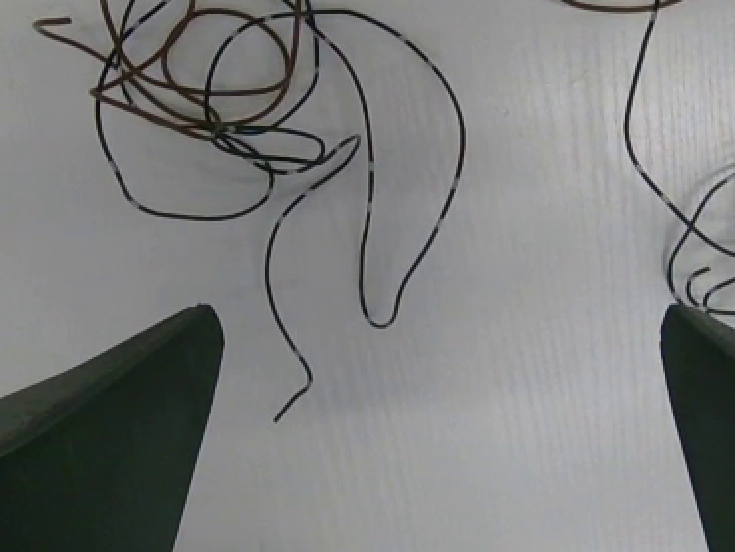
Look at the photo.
Input: How far does the camera sit from the spot at pixel (x=471, y=477) (meters)?
Output: 0.286 metres
Input: Depth of the spot at pixel (x=36, y=377) from the viewer (meters)?
Output: 0.296 metres
Input: The spot at pixel (x=576, y=18) is how far from the camera (meters)?
Output: 0.247 metres
Input: From the camera, how far is the spot at pixel (x=144, y=381) (meters)?
Output: 0.118 metres
Input: the camera and the spot at pixel (x=558, y=343) more than 0.21 metres apart? Answer yes or no.
Output: Yes
Input: How far back from the lens is the spot at pixel (x=94, y=168) (meters)?
Output: 0.276 metres
